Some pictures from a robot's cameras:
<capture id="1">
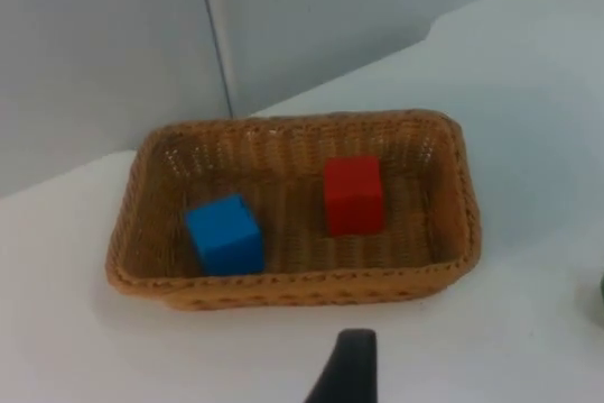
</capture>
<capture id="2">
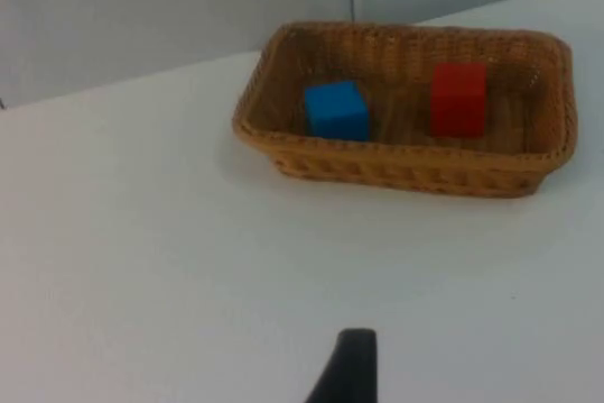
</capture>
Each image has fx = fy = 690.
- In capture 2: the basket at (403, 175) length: 0.294 m
